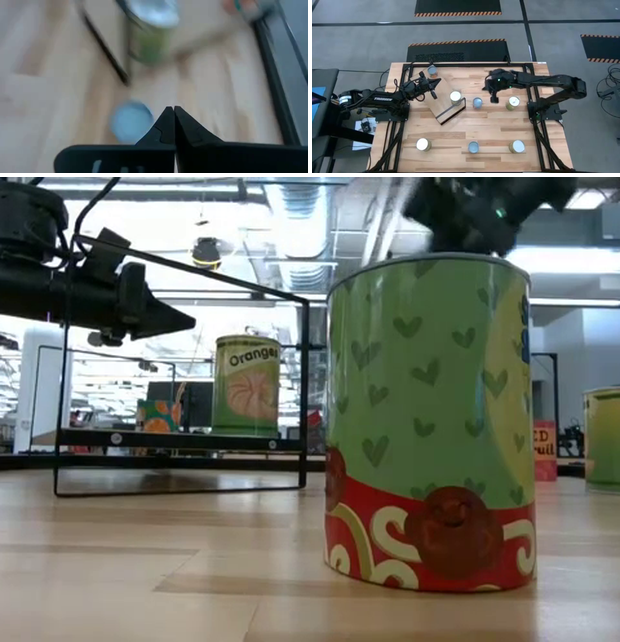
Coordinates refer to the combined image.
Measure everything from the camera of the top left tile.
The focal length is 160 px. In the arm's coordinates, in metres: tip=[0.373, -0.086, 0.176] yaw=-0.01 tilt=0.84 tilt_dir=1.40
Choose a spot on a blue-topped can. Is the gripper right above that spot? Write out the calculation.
Blue-topped can: pixel (130, 119)
Going straight down, the gripper lands at: (144, 144)
Gap right in the image ≈ -0.025 m
Gap up in the image ≈ 0.028 m
Image right, in the arm's axes = (cos(yaw), sin(yaw)) = (cos(-0.01), sin(-0.01)) = (1.000, -0.010)
Image up, in the arm's axes = (-sin(yaw), cos(yaw)) = (0.010, 1.000)
Move = gap right × image right + gap up × image up = -0.025 × (1.000, -0.010) + 0.028 × (0.010, 1.000) = (-0.025, 0.028) m
New position = tip + move = (0.373, -0.086) + (-0.025, 0.028) = (0.348, -0.058) m
Distance to move = √((-0.025)² + 0.028²) = 0.038 m
Lined up (within 0.02 m)? 0.038 ≥ 0.02, so no
